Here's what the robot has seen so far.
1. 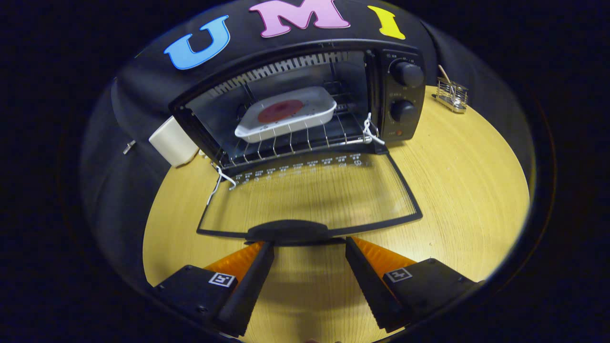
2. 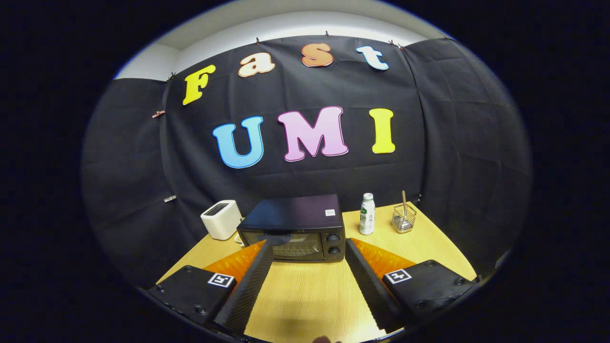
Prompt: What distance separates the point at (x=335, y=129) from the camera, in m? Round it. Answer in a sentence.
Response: Seen from the camera, the point at (x=335, y=129) lies at a depth of 0.82 m.

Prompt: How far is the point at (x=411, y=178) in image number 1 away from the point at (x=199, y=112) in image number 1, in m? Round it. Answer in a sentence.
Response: From the point at (x=411, y=178) in image number 1 to the point at (x=199, y=112) in image number 1 it is 0.33 m.

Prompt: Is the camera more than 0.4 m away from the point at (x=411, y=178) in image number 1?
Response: no

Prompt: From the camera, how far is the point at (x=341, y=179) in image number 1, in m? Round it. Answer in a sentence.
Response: The distance from the camera to the point at (x=341, y=179) in image number 1 comes out to 0.21 m.

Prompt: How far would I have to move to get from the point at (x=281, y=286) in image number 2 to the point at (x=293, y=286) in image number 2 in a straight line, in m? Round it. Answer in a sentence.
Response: The distance of the point at (x=281, y=286) in image number 2 from the point at (x=293, y=286) in image number 2 is about 0.04 m.

